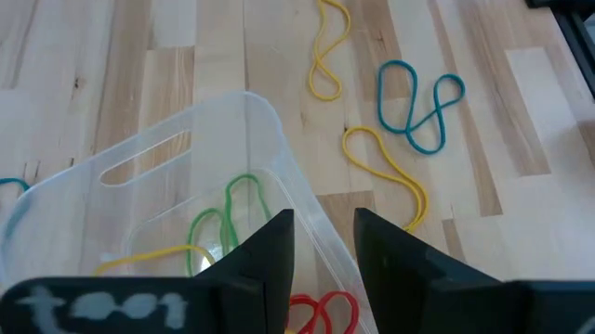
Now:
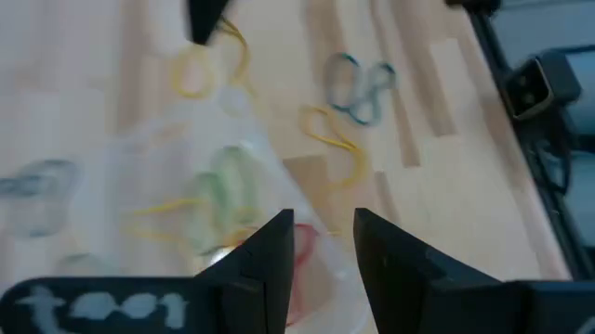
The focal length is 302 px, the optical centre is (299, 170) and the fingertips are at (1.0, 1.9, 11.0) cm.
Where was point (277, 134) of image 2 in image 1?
[311, 160]
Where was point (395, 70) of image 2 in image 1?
[465, 85]
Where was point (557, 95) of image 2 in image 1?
out of view
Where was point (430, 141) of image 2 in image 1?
[515, 181]
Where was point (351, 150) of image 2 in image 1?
[410, 188]
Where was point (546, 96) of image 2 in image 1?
out of view
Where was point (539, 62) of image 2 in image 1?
out of view
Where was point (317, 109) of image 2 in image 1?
[364, 129]
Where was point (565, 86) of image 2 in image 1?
out of view
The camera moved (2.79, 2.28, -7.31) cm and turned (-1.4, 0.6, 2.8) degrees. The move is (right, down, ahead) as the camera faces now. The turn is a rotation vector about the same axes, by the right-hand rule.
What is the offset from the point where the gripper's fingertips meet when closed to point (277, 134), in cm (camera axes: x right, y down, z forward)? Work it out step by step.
In image 1: (311, 160)
Lens distortion: small
Corrected for the turn = (311, 160) rotated by (1.4, -0.6, -2.8) degrees = (307, 152)
Shift in x = 307 − 277 = 30 px
Pixels from centre = 307 − 299 = 8 px
Depth = (focal length × move right − pixels from centre × move ahead) ÷ shift = (302 × 2.79 − 8 × (-7.31)) ÷ 30 = (842.58 − (-58.48)) ÷ 30 = 901.06 ÷ 30 = 30.0 cm
Right of the camera = (x − centre x) × depth ÷ focal length = (277 − 299) × 30.0 ÷ 302 = -2.2 cm
Down from the camera = (y − centre y) × depth ÷ focal length = (134 − 170) × 30.0 ÷ 302 = -3.6 cm
Offset = (right, down, depth) − fingertips = (-2.2, -3.6, 30.0) − (1.0, 1.9, 11.0) = (-3.2, -5.5, 19.0) cm
Would the fingertips close on that exact spot? no
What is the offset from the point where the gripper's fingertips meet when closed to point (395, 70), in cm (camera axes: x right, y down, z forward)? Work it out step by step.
In image 1: (465, 85)
Lens distortion: small
Corrected for the turn = (465, 85) rotated by (1.4, -0.6, -2.8) degrees = (458, 70)
Shift in x = 458 − 395 = 63 px
Pixels from centre = 458 − 299 = 159 px
Depth = (focal length × move right − pixels from centre × move ahead) ÷ shift = (302 × 2.79 − 159 × (-7.31)) ÷ 63 = (842.58 − (-1162.29)) ÷ 63 = 2004.87 ÷ 63 = 31.8 cm
Right of the camera = (x − centre x) × depth ÷ focal length = (395 − 299) × 31.8 ÷ 302 = 10.1 cm
Down from the camera = (y − centre y) × depth ÷ focal length = (70 − 170) × 31.8 ÷ 302 = -10.5 cm
Offset = (right, down, depth) − fingertips = (10.1, -10.5, 31.8) − (1.0, 1.9, 11.0) = (9.1, -12.4, 20.8) cm
Would the fingertips close on that exact spot? no
